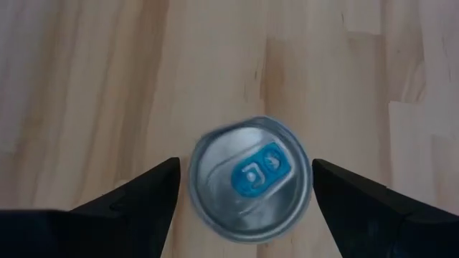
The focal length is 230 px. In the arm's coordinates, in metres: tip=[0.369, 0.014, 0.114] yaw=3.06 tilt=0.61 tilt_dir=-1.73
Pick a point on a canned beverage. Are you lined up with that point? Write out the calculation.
Canned beverage: at (251, 185)
Going straight down, the gripper lands at: (252, 171)
Offset right in the image: about -0.002 m
Offset up in the image: about -0.006 m
Image right, in the arm's axes = (cos(yaw), sin(yaw)) = (cos(3.06), sin(3.06)) = (-0.997, 0.082)
Image up, in the arm's axes = (-sin(yaw), cos(yaw)) = (-0.082, -0.997)
Move = offset right * image right + offset up * image up = -0.002 * (-0.997, 0.082) + (-0.006) * (-0.082, -0.997) = (0.002, 0.006) m
New position = tip + move = (0.369, 0.014) + (0.002, 0.006) = (0.371, 0.020) m
Length of the move = sqrt(0.002^2 + 0.006^2) = 0.006 m
Lined up (within 0.02 m)? 0.006 < 0.02, so yes
